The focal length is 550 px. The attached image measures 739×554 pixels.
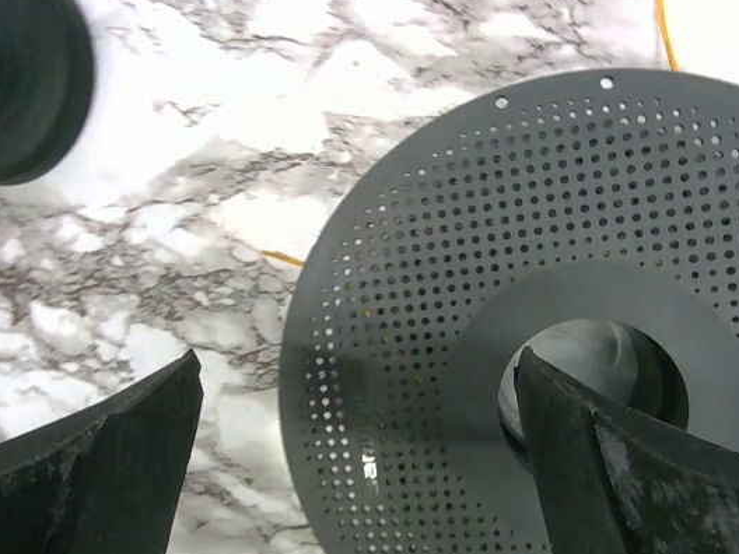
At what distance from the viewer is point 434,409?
16.9 cm

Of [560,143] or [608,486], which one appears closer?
[608,486]

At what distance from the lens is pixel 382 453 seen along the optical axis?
173mm

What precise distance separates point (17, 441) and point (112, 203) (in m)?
0.203

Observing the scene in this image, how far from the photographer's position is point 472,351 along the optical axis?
0.165 meters

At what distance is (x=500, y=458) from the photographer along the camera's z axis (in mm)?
165

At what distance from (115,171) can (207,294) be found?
0.077 metres

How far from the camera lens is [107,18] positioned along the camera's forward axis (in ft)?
0.889

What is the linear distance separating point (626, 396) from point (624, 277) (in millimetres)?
75

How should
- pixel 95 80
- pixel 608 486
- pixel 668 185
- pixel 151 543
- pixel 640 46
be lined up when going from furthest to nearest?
pixel 95 80 > pixel 640 46 > pixel 668 185 > pixel 151 543 > pixel 608 486

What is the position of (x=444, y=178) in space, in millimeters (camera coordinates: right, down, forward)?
(23, -30, 167)

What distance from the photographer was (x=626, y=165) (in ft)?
0.513

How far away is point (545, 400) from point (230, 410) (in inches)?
7.01

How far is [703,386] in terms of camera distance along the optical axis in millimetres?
154

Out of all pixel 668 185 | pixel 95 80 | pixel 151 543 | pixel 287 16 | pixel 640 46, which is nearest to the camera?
pixel 151 543

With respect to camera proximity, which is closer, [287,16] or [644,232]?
[644,232]

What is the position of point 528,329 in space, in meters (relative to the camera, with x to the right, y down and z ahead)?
(0.047, 0.016, 0.162)

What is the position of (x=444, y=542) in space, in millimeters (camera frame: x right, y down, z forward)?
(24, 83, 169)

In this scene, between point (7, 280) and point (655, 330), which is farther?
point (7, 280)

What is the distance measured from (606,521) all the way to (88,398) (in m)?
0.266

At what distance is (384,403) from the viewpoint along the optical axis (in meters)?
0.172

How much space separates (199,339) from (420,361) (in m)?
0.137

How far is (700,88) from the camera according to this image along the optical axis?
152 millimetres
